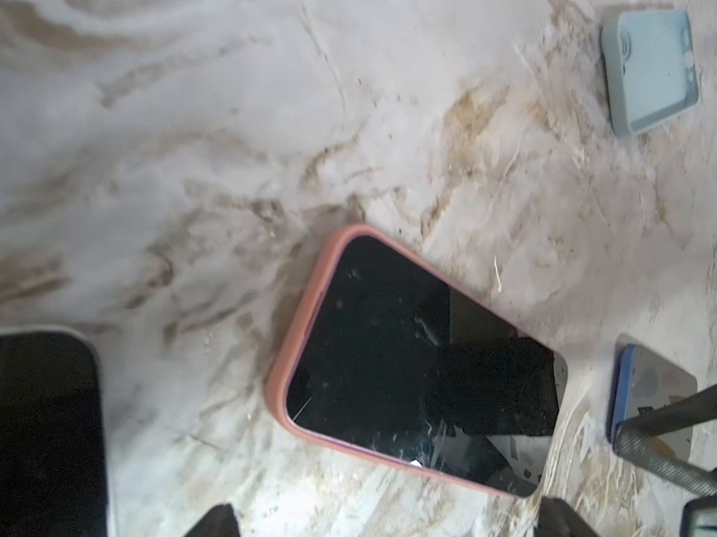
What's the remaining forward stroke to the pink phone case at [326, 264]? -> Roughly 7.4 cm.
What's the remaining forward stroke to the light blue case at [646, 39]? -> Roughly 29.7 cm.
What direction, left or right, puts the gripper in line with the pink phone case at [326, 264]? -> Left.
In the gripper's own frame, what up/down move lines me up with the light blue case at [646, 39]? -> Up: 10.7 cm.
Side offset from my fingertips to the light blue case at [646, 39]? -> Right: 19.9 cm.
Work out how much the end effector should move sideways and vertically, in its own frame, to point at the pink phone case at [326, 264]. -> Left: 2.1 cm; up: 3.0 cm.
